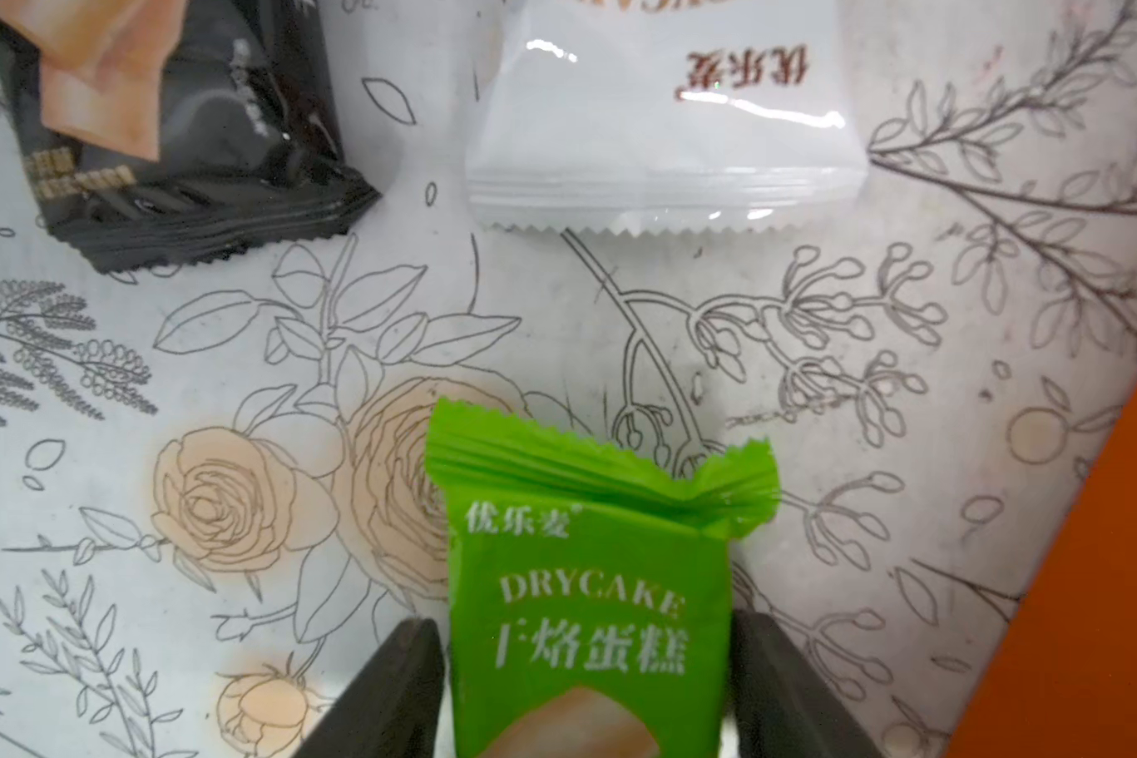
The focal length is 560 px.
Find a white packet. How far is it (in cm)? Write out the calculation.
Position in the image: (657, 35)
Edges: (504, 27), (840, 27)
Apparent span = 840 - 504 = 336 px
Physical span ≈ 4.2 cm
Depth = focal length * physical span / apparent span = 560 * 4.2 / 336 = 7.0 cm
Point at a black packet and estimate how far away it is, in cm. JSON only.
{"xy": [156, 35], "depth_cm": 7.5}
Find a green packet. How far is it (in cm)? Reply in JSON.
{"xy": [592, 563], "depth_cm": 8.2}
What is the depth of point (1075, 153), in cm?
8.3
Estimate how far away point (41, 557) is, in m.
0.11
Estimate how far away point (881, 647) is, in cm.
9.6
